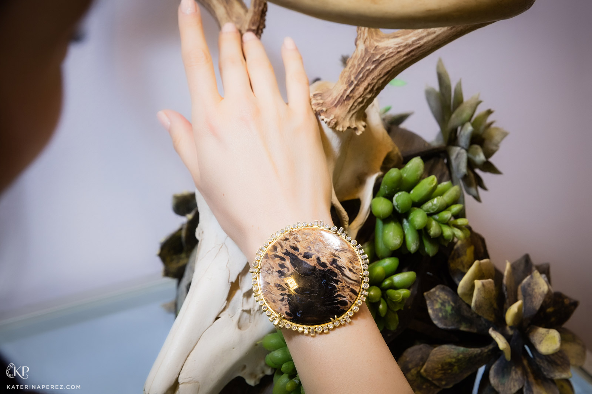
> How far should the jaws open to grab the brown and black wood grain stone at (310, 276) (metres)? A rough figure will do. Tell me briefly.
Just about 0.06 meters.
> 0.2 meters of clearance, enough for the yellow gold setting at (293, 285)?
yes
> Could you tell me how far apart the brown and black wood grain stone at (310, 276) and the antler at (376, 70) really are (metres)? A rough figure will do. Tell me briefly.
Close to 0.16 meters.
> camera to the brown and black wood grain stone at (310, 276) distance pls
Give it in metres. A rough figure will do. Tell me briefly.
It's roughly 0.25 meters from the lens.
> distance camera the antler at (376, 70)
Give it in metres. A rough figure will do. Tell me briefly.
Maybe 0.31 meters.
